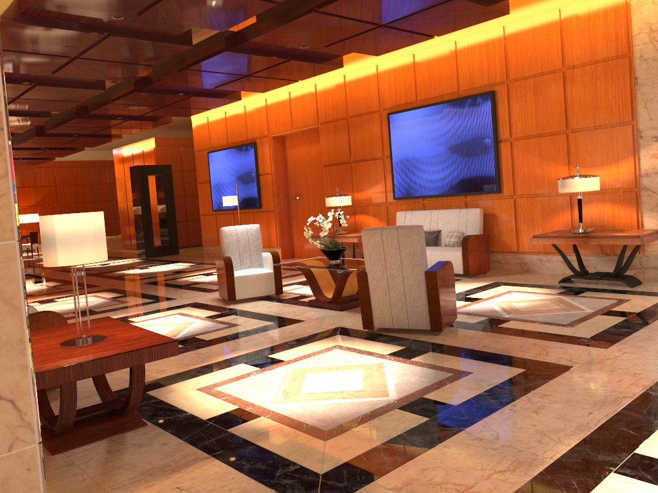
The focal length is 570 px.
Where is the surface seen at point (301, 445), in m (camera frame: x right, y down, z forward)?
(-0.14, 1.13, 2.91)

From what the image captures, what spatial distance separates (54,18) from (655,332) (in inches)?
254

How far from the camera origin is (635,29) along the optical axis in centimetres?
669

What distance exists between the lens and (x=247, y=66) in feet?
27.7

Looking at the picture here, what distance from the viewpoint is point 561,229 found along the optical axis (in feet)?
24.7

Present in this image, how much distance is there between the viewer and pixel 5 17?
19.0 feet

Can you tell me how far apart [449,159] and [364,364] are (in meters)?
5.13

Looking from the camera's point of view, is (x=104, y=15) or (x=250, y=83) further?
(x=250, y=83)

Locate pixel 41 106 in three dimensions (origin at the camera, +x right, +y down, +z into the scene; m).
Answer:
(-5.16, -2.11, 10.22)

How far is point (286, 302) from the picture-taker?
7.07 meters

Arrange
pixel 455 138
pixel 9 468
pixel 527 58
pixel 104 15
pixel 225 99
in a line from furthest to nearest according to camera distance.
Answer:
pixel 225 99 → pixel 455 138 → pixel 527 58 → pixel 104 15 → pixel 9 468

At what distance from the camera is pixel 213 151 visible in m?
13.7

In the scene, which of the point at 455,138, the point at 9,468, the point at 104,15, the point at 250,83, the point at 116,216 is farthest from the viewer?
the point at 116,216

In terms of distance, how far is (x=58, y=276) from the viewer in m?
12.2

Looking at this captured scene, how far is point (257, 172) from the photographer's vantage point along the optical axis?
12.4 metres

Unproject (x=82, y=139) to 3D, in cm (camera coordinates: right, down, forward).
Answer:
(-652, -223, 1506)

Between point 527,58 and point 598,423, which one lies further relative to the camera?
point 527,58

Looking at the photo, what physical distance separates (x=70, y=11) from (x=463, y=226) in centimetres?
568

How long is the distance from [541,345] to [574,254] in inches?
139

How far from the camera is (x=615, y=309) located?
533 cm

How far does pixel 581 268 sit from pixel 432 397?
429cm

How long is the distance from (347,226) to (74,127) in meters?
6.93

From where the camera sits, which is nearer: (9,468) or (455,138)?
(9,468)
